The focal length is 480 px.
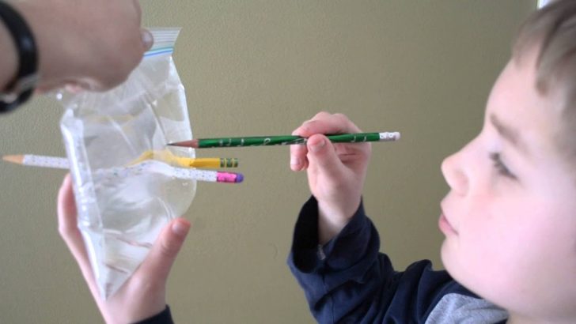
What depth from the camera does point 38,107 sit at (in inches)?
27.9

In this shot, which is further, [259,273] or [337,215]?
[259,273]

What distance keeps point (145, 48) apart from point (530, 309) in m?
0.37

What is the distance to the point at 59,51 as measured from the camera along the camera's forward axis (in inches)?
10.7

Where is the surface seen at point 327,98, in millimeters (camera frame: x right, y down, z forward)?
(71, -114, 850)

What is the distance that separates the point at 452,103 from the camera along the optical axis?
3.08ft

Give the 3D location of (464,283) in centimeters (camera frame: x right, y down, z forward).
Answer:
(16, 11, 43)

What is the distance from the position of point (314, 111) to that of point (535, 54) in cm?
50

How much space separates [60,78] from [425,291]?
454 mm

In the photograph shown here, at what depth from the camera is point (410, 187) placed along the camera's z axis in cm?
95

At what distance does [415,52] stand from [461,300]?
0.51 m

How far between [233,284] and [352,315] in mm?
363

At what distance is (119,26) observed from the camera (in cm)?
30

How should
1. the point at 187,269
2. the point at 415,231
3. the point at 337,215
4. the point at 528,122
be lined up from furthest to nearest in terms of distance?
the point at 415,231 > the point at 187,269 > the point at 337,215 > the point at 528,122

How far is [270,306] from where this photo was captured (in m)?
0.91

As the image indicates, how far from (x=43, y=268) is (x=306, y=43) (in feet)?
1.87

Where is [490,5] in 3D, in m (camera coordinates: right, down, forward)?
(0.39, -0.30, 0.91)

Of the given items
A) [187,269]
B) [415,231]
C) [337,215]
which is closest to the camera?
[337,215]

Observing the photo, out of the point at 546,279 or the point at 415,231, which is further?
the point at 415,231

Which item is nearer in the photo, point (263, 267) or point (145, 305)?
point (145, 305)

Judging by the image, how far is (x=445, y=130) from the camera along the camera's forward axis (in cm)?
95

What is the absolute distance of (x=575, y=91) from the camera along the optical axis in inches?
13.3

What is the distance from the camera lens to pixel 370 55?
2.82ft
